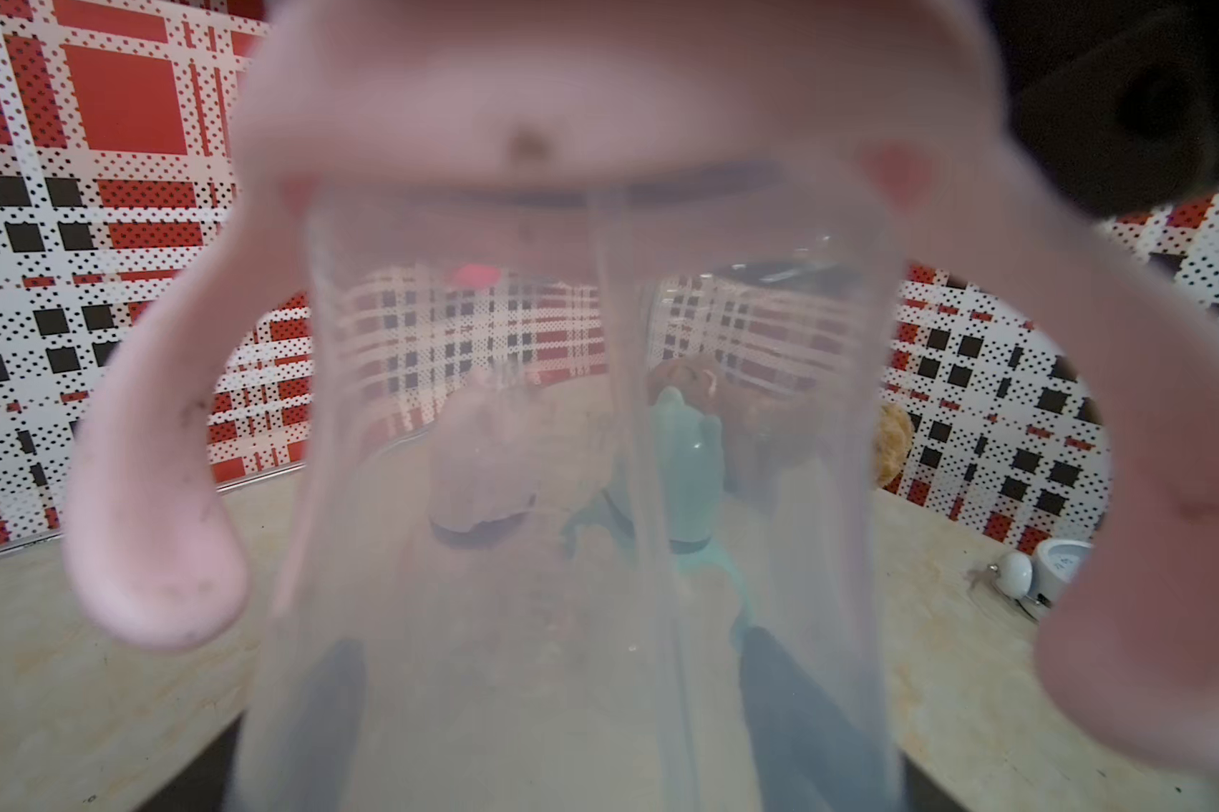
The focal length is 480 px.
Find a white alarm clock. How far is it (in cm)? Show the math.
Position in the image: (1030, 581)
Endpoints: (1012, 597), (1056, 538)
Apparent size = sqrt((1056 - 1012)**2 + (597 - 538)**2) = 74 px
Actual size ~ 6.2 cm
Distance from the camera = focal length * actual size / apparent size = 480 * 6.2 / 74 = 40.2 cm
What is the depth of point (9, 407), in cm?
42.3
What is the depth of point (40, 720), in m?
0.29
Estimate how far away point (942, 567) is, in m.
0.45
